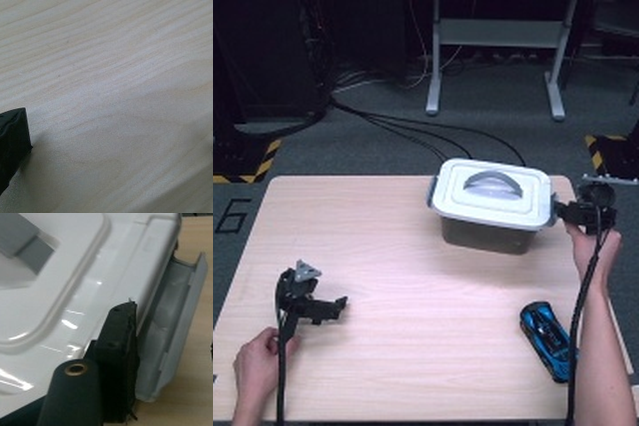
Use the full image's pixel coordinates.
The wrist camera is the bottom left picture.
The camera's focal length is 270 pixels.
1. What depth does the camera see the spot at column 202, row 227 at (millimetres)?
Approximately 313 mm.
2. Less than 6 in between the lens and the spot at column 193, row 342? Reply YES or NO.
NO.
